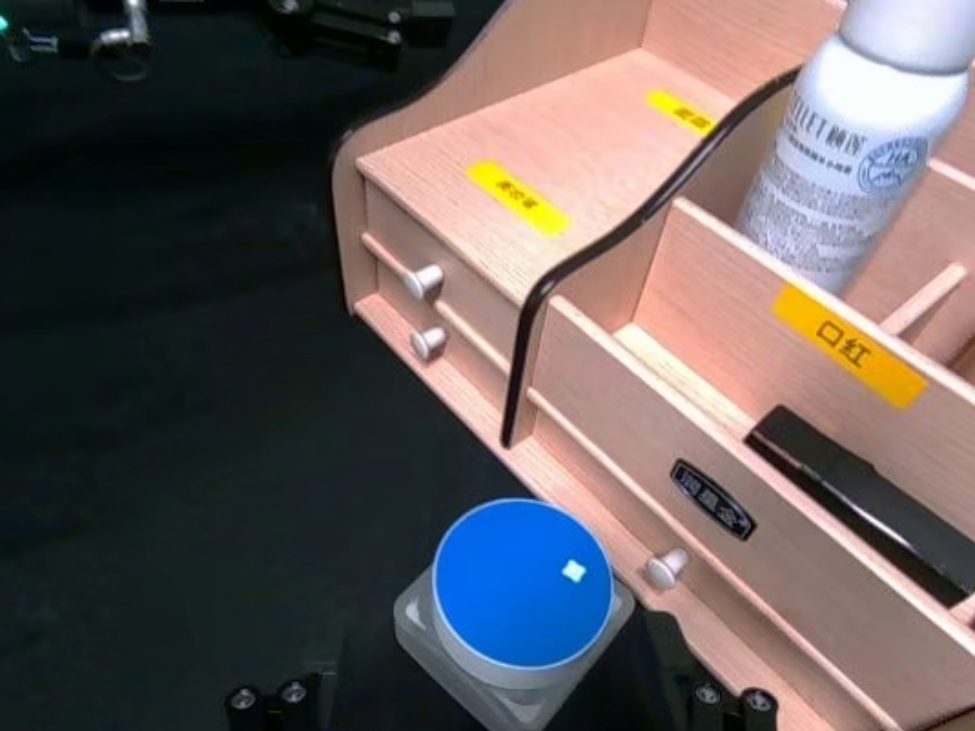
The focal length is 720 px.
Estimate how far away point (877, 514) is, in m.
0.219
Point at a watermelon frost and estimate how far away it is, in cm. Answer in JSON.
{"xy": [522, 606], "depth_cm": 20.7}
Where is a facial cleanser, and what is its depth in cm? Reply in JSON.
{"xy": [875, 123], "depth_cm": 19.3}
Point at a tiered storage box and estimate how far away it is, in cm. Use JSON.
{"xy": [595, 152], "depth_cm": 30.0}
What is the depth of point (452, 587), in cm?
20.9
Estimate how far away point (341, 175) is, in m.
0.289
